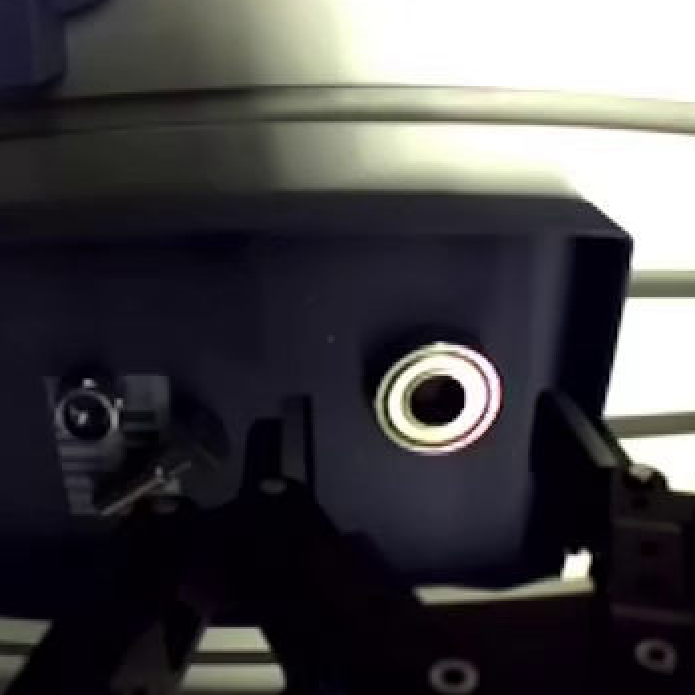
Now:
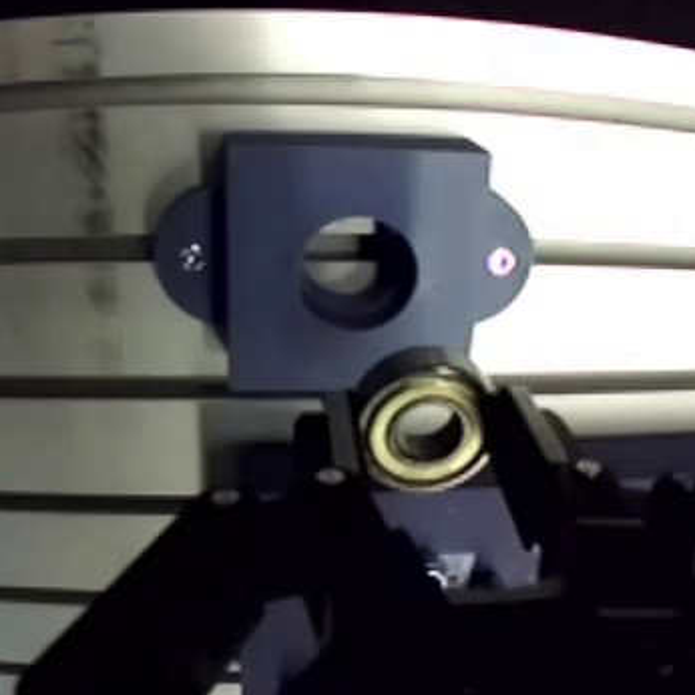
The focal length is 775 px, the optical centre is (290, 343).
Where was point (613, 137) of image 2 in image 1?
out of view
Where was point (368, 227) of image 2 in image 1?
out of view
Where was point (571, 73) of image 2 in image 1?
out of view
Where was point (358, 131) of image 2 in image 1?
out of view
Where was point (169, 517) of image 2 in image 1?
out of view
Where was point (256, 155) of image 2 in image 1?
out of view
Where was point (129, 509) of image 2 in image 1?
out of view
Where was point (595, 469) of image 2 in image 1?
on the gripper
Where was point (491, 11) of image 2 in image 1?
out of view
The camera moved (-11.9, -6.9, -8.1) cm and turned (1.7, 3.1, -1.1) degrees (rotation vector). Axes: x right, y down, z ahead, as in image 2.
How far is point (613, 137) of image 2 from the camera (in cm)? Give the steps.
Match in image 1: out of view, so can't triangulate
Estimated depth ≈ 23.1 cm
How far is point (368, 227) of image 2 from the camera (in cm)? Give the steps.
Match in image 1: out of view, so can't triangulate
Estimated depth ≈ 23.8 cm
